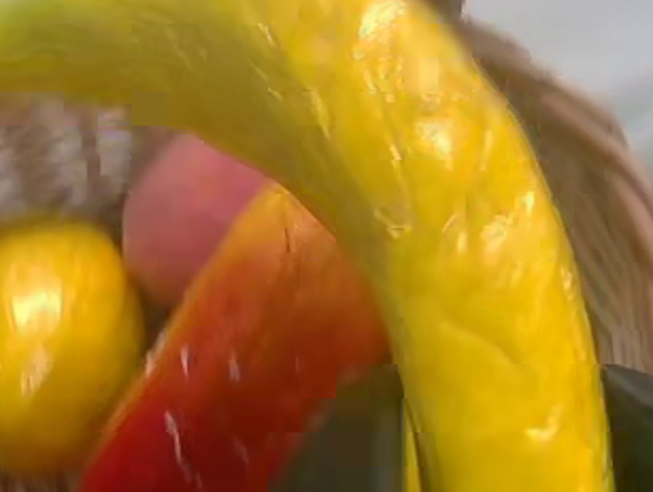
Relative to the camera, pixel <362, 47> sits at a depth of 8.9cm.
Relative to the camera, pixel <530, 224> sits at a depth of 8.2cm.
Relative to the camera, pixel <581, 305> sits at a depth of 8.2cm.
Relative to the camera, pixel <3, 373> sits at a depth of 21.3cm.
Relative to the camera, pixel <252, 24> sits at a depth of 9.5cm.
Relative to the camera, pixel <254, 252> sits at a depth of 18.0cm.
